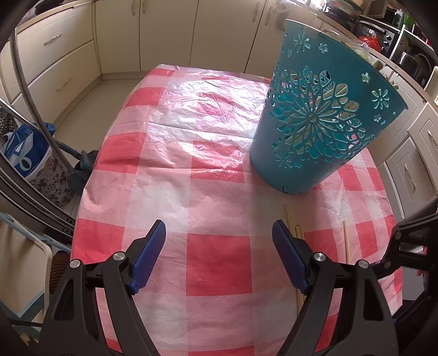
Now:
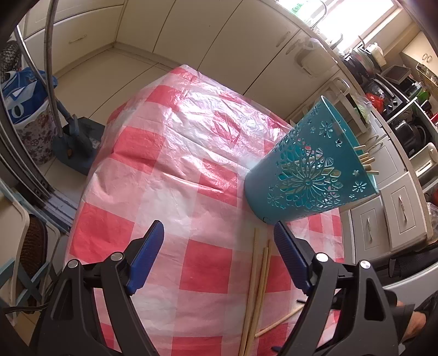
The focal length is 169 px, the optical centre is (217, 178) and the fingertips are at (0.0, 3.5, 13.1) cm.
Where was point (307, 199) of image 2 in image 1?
[323, 142]
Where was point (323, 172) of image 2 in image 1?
[325, 96]
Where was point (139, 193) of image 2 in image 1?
[126, 195]
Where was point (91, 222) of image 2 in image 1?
[84, 236]
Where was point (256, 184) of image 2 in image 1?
[260, 149]
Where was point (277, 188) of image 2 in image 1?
[282, 142]
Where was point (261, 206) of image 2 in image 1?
[273, 174]
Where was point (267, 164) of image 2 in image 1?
[262, 121]
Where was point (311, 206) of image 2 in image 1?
[333, 152]
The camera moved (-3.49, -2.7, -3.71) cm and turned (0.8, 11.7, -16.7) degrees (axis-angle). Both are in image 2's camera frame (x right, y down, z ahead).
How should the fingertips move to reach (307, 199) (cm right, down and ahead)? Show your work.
In image 1: (323, 142)
Lens distortion: too large to triangulate
Estimated depth ~ 16.1 cm
Right of the camera ~ 9.6 cm
Down from the camera ~ 2.3 cm
From the fingertips = (right, down, depth) - fingertips = (9.6, 2.3, 16.1) - (0.0, 3.5, 13.1) = (9.6, -1.2, 3.0) cm
Between the fingers? no
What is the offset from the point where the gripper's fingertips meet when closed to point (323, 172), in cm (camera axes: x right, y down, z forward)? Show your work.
In image 1: (325, 96)
Lens distortion: too large to triangulate
Estimated depth ~ 13.5 cm
Right of the camera ~ 9.9 cm
Down from the camera ~ -0.5 cm
From the fingertips = (right, down, depth) - fingertips = (9.9, -0.5, 13.5) - (0.0, 3.5, 13.1) = (9.9, -4.0, 0.4) cm
Between the fingers? no
